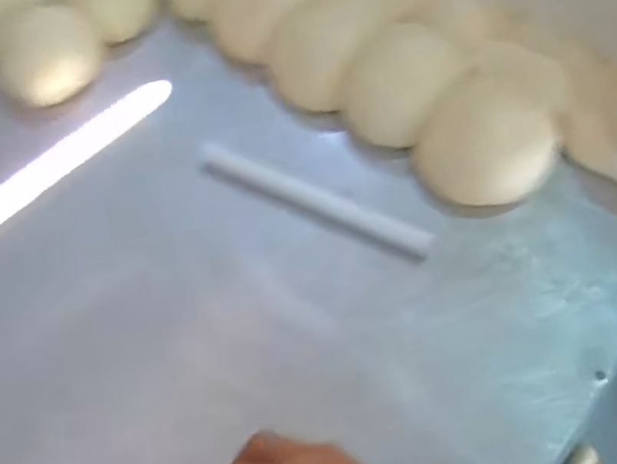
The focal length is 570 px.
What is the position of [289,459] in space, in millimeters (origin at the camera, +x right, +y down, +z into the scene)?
(-11, 132, 330)

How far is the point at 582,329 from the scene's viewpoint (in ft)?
1.657

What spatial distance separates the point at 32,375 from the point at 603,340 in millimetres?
503

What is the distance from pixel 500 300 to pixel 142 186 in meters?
0.364

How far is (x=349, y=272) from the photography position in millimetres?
539

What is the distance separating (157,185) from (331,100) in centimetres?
20.4

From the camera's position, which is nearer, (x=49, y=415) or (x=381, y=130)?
(x=49, y=415)

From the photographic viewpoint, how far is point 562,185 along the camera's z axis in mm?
556

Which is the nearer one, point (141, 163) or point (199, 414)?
point (199, 414)

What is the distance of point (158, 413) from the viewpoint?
49.3 centimetres

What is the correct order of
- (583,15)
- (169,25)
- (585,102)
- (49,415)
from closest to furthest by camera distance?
(49,415), (585,102), (583,15), (169,25)

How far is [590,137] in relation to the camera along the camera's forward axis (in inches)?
22.20

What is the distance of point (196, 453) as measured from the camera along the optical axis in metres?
0.478

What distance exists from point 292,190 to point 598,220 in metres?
0.303

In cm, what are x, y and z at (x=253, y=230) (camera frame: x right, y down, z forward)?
(-5.5, -0.1, 56.7)

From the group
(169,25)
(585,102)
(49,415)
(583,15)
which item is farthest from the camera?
(169,25)

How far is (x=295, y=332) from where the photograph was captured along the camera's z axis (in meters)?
0.519

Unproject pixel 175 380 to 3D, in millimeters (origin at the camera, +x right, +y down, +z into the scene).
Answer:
(-119, 132, 505)

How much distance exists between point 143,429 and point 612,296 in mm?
438

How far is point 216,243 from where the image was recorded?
0.560 meters

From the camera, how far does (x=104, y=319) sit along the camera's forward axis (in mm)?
524

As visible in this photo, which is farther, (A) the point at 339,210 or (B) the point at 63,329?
(A) the point at 339,210

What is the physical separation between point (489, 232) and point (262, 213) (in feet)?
0.735
